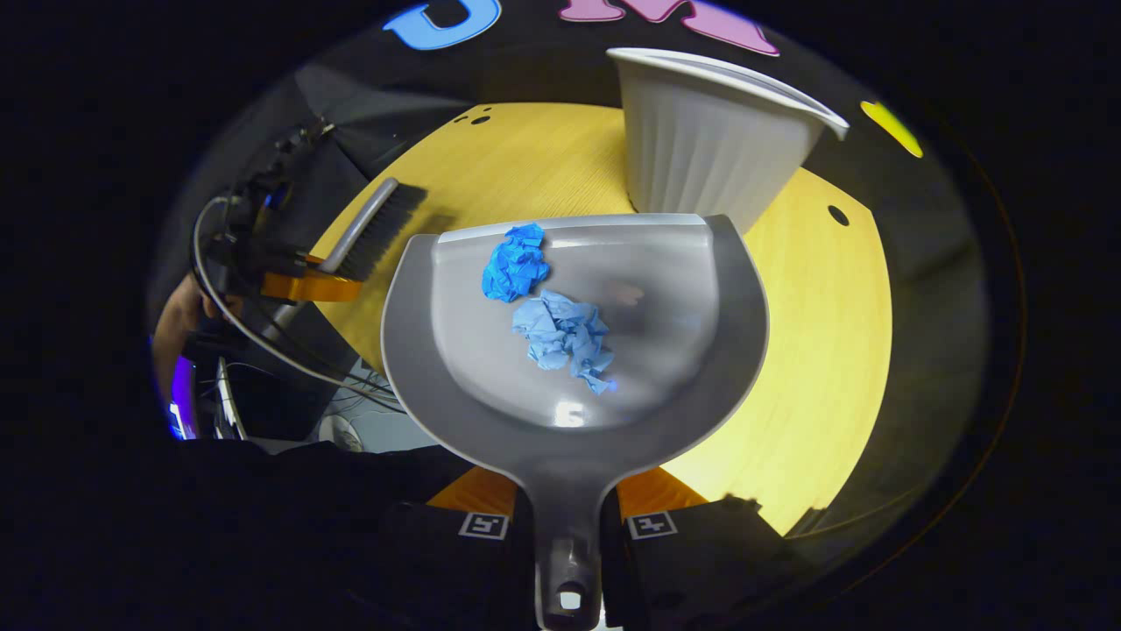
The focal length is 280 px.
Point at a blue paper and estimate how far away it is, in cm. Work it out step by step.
Pixel: (562, 327)
Endpoints: (514, 312), (612, 357)
Size in the image = sqrt((612 - 514)^2 + (357 - 312)^2) = 108 px
True size: about 6.2 cm
Depth = focal length * true size / size in the image = 280 * 6.2 / 108 = 16.1 cm
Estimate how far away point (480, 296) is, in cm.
17.2
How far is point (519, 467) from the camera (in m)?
0.101
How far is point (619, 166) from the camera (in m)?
0.342
